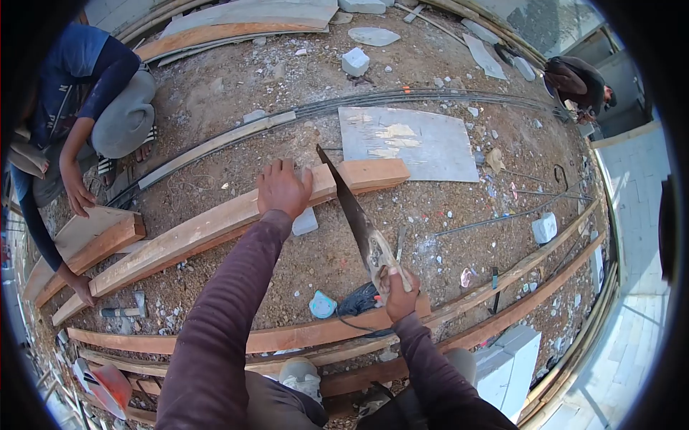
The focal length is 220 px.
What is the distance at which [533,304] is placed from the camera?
0.613 metres

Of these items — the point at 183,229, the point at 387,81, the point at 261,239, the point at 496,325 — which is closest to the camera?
the point at 261,239

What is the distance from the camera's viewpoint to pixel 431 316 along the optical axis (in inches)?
22.37

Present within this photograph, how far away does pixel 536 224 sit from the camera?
2.348ft

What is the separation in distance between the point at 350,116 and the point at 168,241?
2.058 feet

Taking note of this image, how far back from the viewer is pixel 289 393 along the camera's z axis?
277 mm

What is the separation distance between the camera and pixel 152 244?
411 millimetres

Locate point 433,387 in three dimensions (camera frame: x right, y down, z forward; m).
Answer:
(0.174, 0.289, 0.306)

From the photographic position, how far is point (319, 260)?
59.8 centimetres

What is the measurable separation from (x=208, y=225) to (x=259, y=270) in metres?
0.229

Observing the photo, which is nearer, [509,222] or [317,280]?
[317,280]

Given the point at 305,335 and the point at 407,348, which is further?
the point at 305,335

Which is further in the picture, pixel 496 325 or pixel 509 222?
pixel 509 222

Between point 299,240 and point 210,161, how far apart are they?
15.01 inches

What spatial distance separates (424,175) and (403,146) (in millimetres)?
114

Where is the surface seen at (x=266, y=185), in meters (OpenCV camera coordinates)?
(-0.142, -0.088, 0.407)

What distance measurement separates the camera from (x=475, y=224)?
68.2 centimetres

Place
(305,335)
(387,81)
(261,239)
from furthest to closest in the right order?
1. (387,81)
2. (305,335)
3. (261,239)

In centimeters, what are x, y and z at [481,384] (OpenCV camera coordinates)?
(45.9, 49.6, 47.1)

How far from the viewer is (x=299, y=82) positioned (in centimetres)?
64.3

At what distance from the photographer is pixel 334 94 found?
2.158 feet

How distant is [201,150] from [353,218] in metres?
0.530

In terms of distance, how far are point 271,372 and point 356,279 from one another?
369 mm
